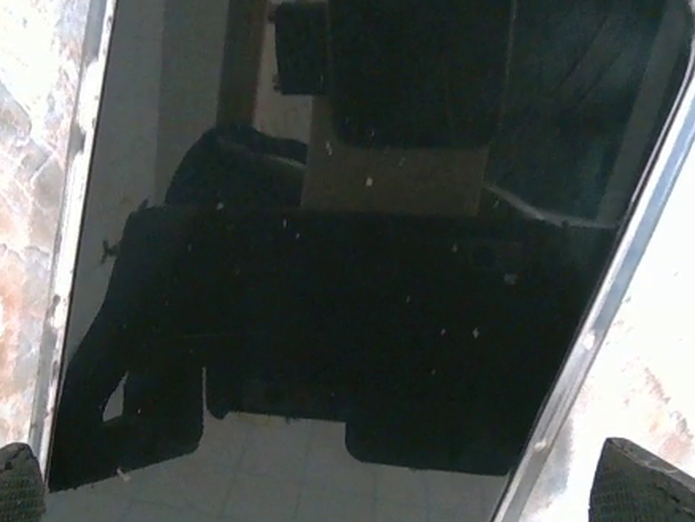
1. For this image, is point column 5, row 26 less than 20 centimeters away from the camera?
yes
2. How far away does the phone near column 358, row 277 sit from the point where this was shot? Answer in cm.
9.6
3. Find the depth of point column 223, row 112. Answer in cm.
8.9
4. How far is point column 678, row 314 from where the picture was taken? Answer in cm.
9.6
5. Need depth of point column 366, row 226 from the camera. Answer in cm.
9.4
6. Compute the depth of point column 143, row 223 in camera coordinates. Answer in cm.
9.4
